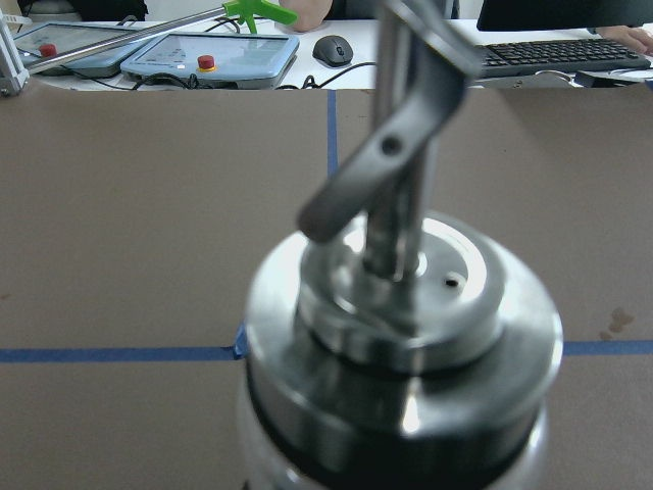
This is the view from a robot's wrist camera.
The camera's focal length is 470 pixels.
Operator: The dark mouse — depth? Measure in cm. Use a full sentence. Don't guess: give N/A if it isn't shown.
Robot: The estimated depth of the dark mouse from the camera is 94.1 centimeters.
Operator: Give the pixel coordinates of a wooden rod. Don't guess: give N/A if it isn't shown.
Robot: N/A
Operator: Calculate the distance from the point at (179, 294) to the black keyboard at (556, 56). Measure in cm. Use a full sentence. Don't guess: give N/A if it isn't shown.
Robot: distance from the point at (179, 294) to the black keyboard at (556, 56) is roughly 91.5 centimeters
